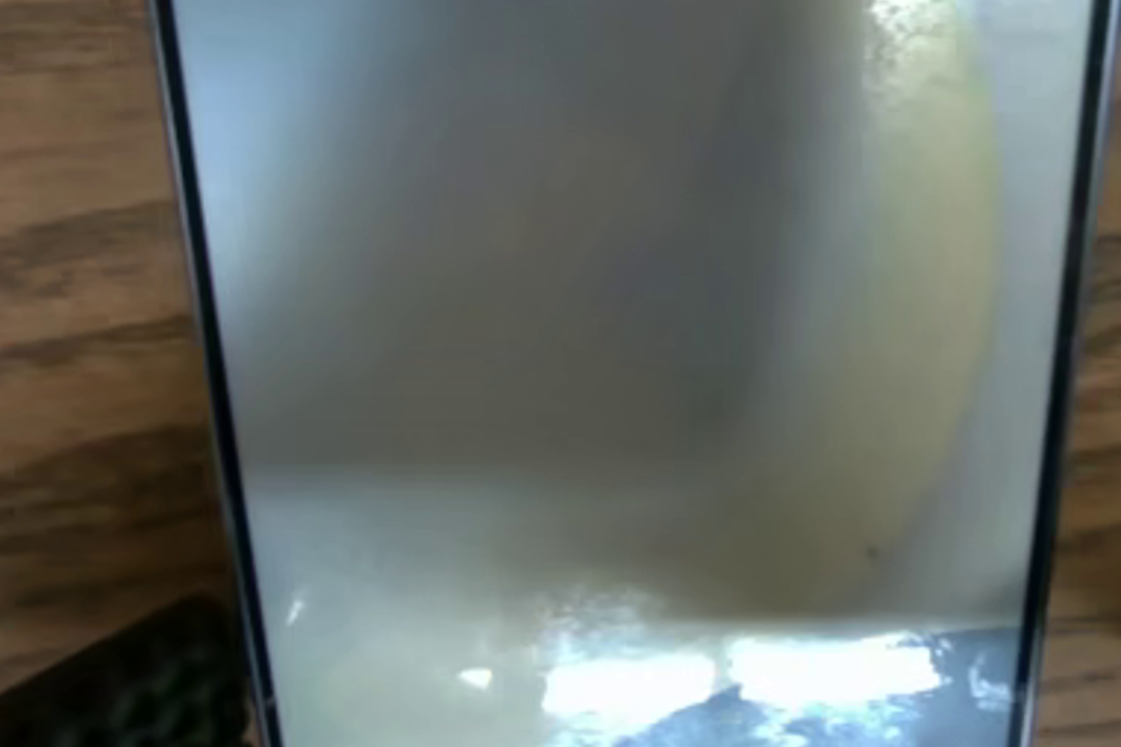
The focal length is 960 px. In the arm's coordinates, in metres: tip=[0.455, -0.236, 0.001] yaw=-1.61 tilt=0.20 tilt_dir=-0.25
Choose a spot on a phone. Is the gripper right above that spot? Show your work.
Phone: pixel (636, 51)
Spot straight below the gripper: (666, 638)
Offset right in the image ≈ -0.003 m
Offset up in the image ≈ 0.058 m
Image right, in the arm's axes = (cos(yaw), sin(yaw)) = (cos(-1.61), sin(-1.61)) = (-0.039, -0.999)
Image up, in the arm's axes = (-sin(yaw), cos(yaw)) = (0.999, -0.039)
Move = offset right · image right + offset up · image up = -0.003 · (-0.039, -0.999) + 0.058 · (0.999, -0.039) = (0.058, 0.001) m
Target = tip + move = (0.455, -0.236) + (0.058, 0.001) = (0.513, -0.235) m
Length of the move = √(0.058² + 0.001²) = 0.058 m
Lined up (within 0.02 m)? 0.058 ≥ 0.02, so no
